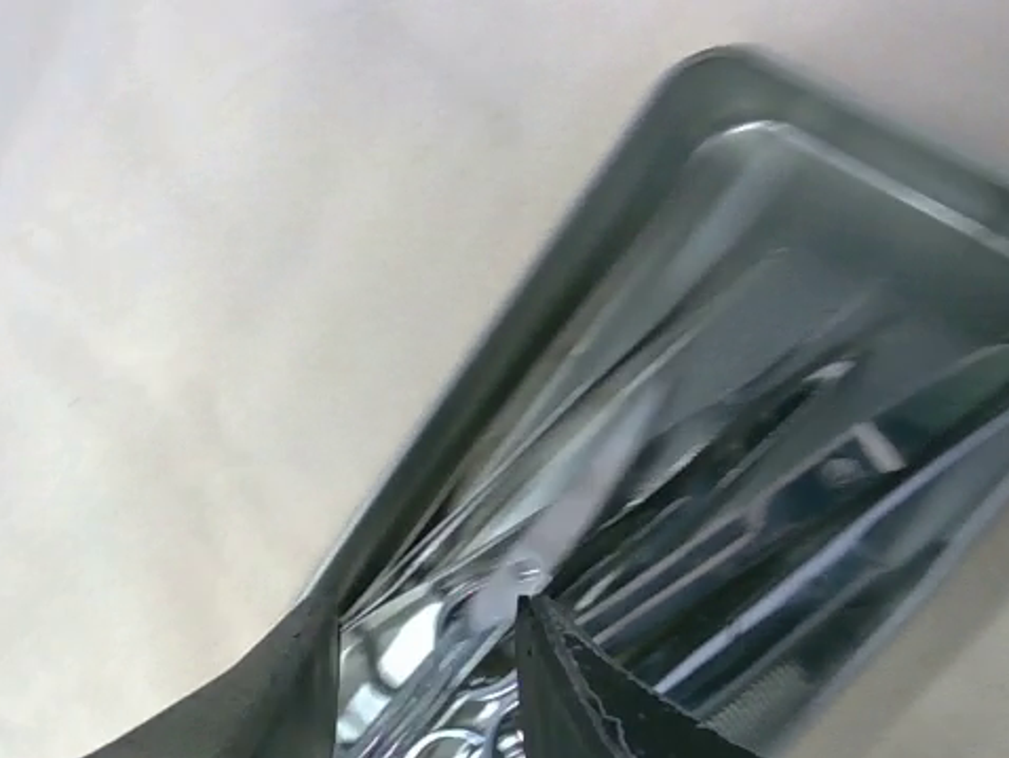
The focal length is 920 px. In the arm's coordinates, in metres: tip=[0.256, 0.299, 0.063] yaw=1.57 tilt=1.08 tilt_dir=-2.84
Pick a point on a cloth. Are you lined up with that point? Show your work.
Cloth: pixel (199, 210)
Going straight down, the gripper lands at: (544, 613)
Offset right in the picture ≈ -0.099 m
Offset up in the picture ≈ 0.112 m
Picture right, in the arm's axes = (cos(yaw), sin(yaw)) = (cos(1.57), sin(1.57)) = (0.001, 1.000)
Picture up, in the arm's axes = (-sin(yaw), cos(yaw)) = (-1.000, 0.001)
Move = offset right × picture right + offset up × picture up = -0.099 × (0.001, 1.000) + 0.112 × (-1.000, 0.001) = (-0.112, -0.099) m
Goal = tip + move = (0.256, 0.299) + (-0.112, -0.099) = (0.144, 0.200) m
Distance to move = √((-0.112)² + (-0.099)²) = 0.149 m
Lined up (within 0.02 m)? 0.149 ≥ 0.02, so no
